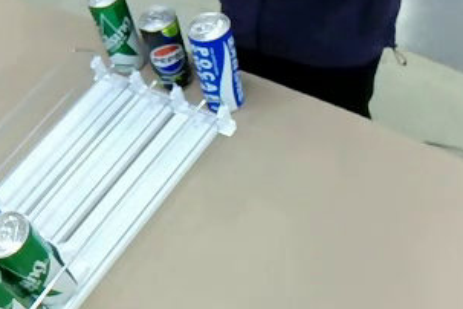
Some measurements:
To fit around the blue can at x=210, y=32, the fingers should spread 5.0cm.
